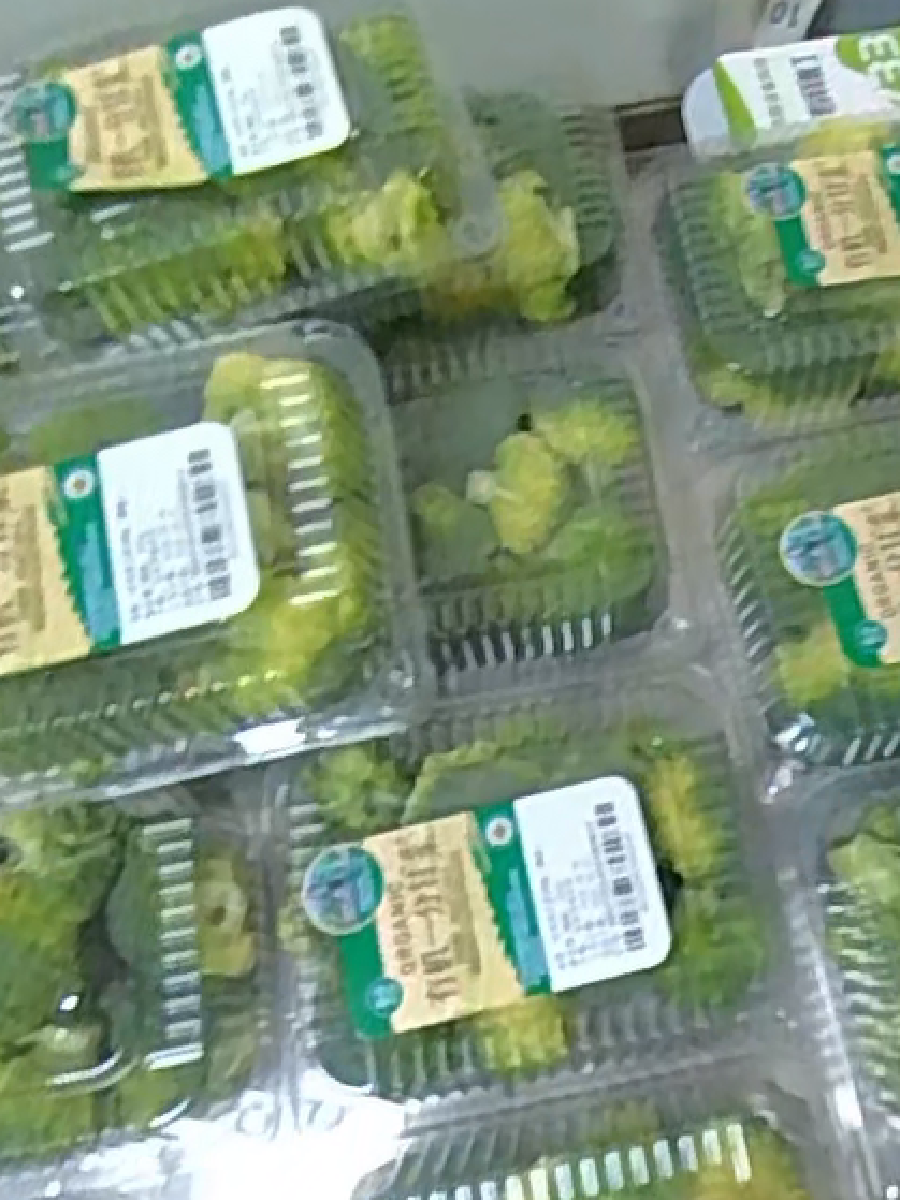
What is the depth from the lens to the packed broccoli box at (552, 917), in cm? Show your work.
Opposite edges: (282, 945), (762, 848)
Actual size parallel to the image plane ≈ 17.2 cm
Size in pixels = √((762 − 282)² + (945 − 848)²) = 490 px
Focal length ≈ 1230 px
Depth = focal length × actual size / size in pixels = 1230 × 17.2 / 490 = 43.2 cm
